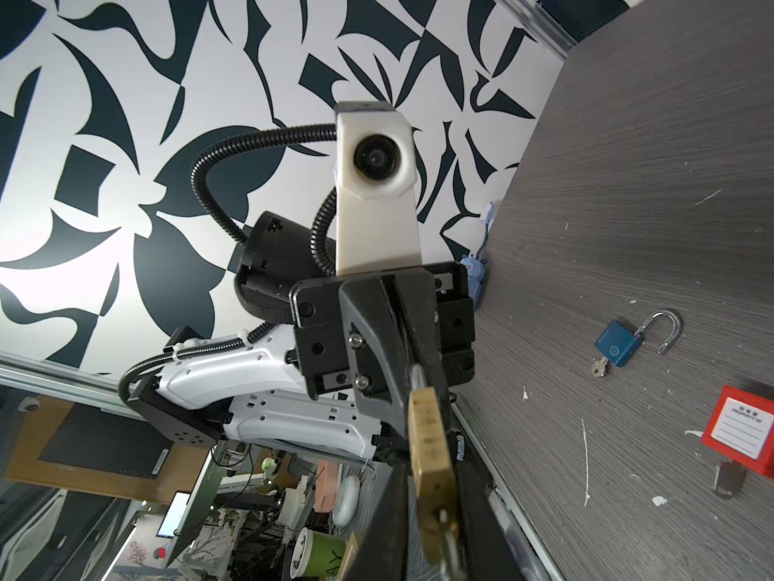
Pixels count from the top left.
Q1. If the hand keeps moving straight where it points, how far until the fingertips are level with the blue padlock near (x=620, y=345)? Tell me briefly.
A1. 214 millimeters forward.

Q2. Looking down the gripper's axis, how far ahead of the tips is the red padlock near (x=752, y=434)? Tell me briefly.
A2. Around 93 millimeters forward.

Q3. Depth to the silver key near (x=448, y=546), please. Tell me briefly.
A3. 72 millimeters or so.

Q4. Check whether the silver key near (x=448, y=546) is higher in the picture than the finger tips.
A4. No.

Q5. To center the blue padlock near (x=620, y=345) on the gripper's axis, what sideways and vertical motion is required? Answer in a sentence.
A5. The in-plane displacement from the gripper axis to the blue padlock near (x=620, y=345) amounts to 198 millimeters to the right and 108 millimeters down.

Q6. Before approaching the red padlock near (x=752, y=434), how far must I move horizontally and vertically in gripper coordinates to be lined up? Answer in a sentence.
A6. To center the red padlock near (x=752, y=434) on the tool axis, the gripper moves 219 millimeters to the right and 90 millimeters down.

